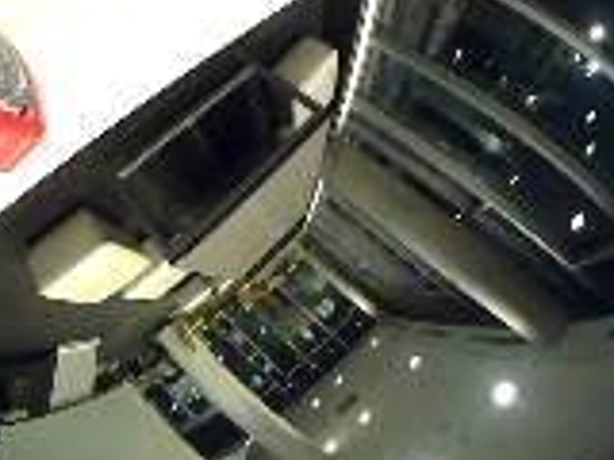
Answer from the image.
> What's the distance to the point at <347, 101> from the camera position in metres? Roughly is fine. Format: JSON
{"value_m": 2.8}
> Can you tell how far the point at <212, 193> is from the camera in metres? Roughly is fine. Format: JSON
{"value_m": 2.4}
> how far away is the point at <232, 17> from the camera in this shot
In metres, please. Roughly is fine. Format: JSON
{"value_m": 0.4}
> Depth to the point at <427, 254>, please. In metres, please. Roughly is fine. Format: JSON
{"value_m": 3.5}
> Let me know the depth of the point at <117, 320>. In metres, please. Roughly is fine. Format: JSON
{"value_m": 3.1}
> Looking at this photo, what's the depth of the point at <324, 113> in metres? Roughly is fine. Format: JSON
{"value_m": 1.2}
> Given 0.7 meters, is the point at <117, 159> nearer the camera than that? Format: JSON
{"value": false}
